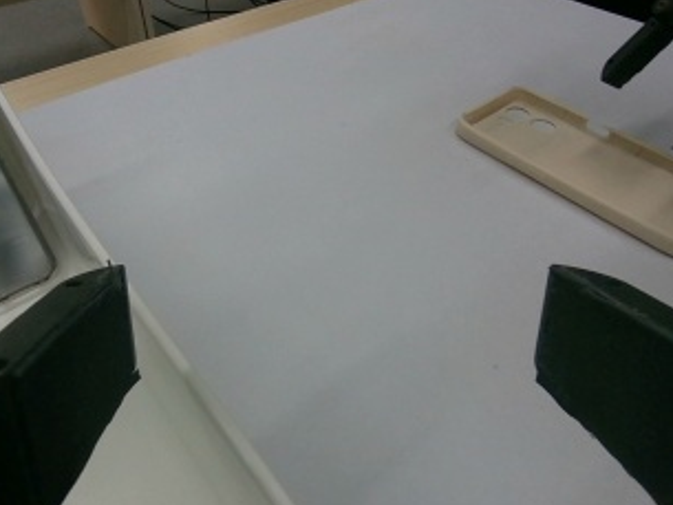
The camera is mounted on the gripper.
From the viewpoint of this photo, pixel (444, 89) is 15.8 in away.
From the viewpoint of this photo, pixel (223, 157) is 12.5 in away.
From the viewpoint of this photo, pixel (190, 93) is 14.7 in away.
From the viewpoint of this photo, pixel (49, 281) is 9.3 in away.
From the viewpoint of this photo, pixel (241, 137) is 13.2 in away.
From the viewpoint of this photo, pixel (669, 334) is 2.8 in away.
